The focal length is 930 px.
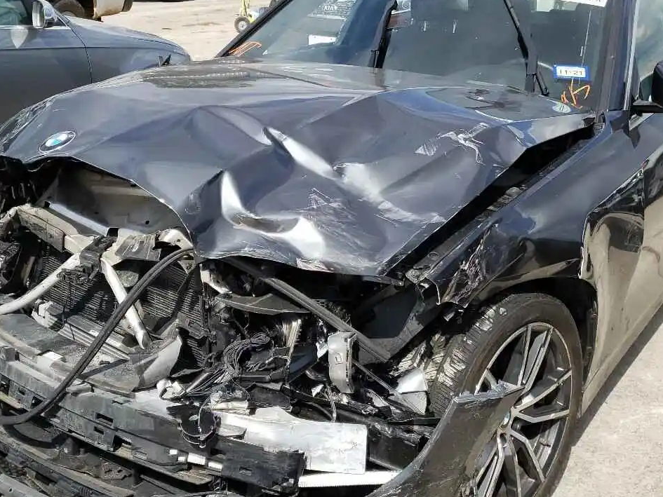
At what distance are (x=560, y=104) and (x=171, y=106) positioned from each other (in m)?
1.40

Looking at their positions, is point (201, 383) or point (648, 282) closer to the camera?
point (201, 383)

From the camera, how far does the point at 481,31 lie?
380 centimetres

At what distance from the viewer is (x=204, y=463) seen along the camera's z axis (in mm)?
2220

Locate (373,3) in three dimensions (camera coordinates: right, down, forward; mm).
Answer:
(184, -1081, 4081)

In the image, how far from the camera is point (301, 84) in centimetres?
335

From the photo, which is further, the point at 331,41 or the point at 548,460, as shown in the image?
the point at 331,41

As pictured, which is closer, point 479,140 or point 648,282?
point 479,140

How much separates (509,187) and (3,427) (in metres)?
1.64

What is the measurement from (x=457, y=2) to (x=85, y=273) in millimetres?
2026

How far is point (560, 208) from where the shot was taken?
9.29 ft

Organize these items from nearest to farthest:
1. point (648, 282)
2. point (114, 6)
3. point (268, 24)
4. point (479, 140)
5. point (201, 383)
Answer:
point (201, 383) < point (479, 140) < point (648, 282) < point (268, 24) < point (114, 6)

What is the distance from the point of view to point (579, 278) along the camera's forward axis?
2.89 meters

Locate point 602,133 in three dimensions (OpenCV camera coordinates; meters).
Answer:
(0.93, -0.40, 3.29)

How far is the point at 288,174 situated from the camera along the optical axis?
267 cm

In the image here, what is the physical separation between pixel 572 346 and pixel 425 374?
72cm

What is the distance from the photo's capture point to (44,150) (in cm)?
287

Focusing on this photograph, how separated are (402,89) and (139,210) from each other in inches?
41.1

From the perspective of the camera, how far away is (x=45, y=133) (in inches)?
118

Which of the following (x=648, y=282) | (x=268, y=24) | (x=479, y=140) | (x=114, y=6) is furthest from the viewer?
(x=114, y=6)

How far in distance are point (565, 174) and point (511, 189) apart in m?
0.21

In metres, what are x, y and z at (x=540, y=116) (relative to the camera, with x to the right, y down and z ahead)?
(0.70, -0.44, 3.16)

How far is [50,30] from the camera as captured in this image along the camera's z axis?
5430 mm
